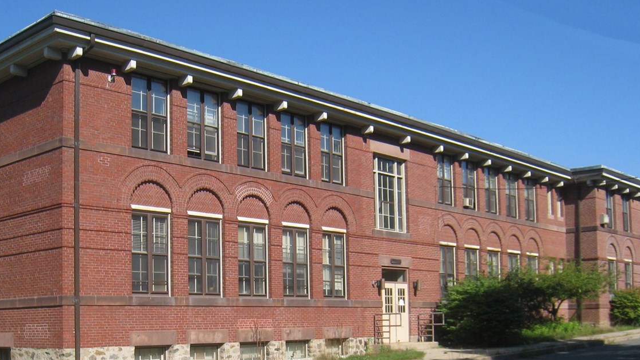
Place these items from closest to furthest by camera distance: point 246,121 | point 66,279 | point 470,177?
1. point 66,279
2. point 246,121
3. point 470,177

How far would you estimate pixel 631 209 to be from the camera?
44.7m

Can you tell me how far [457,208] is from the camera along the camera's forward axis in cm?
3280

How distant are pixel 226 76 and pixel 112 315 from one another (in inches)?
273

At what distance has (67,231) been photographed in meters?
18.8

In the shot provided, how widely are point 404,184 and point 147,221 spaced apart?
39.0ft

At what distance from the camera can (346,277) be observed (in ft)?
87.0

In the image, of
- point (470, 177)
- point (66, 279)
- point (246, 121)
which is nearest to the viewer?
point (66, 279)

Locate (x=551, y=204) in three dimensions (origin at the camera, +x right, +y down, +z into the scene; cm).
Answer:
(1094, 115, 4017)

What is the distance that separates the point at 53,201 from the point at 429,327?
15.5 meters

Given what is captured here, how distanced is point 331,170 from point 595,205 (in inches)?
740

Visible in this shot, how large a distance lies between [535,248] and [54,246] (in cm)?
2487

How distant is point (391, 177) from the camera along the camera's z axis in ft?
97.0

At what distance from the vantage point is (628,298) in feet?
132

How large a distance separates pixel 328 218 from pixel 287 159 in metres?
2.40

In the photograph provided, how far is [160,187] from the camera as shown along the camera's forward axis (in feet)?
68.8

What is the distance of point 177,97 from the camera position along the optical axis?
21.6m

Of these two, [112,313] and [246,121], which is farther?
[246,121]

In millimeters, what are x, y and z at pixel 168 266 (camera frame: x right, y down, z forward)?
(-3802, 2174, 20948)

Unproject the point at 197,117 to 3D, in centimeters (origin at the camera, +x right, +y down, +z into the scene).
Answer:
(-324, -166, 2221)

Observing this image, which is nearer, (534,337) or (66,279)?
(66,279)

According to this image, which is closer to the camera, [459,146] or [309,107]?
[309,107]

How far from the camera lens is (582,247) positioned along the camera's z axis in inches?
1591
